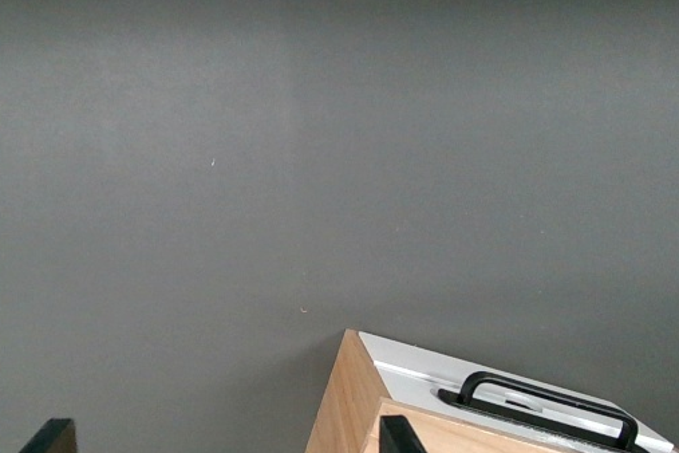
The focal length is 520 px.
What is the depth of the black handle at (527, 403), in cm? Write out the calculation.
True size ≈ 17.2 cm
Endpoints: (462, 386), (637, 434)
Size in pixels = √((637 - 462)² + (434 - 386)²) = 181 px
Distance = focal length · true size / size in pixels = 520 · 17.2 / 181 = 49.4 cm
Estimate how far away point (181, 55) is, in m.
0.587
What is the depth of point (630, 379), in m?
0.635
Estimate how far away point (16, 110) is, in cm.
59.9
